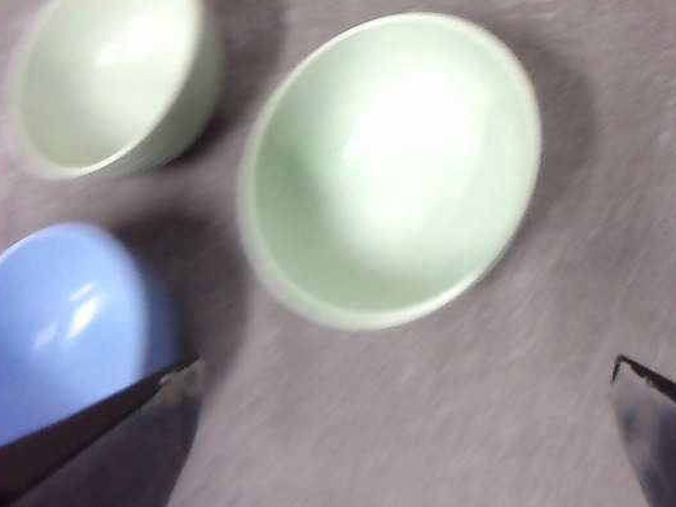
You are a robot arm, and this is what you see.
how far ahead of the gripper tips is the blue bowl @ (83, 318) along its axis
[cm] 20.0 cm
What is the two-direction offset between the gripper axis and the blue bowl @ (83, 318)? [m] 0.196 m to the left / 0.089 m down
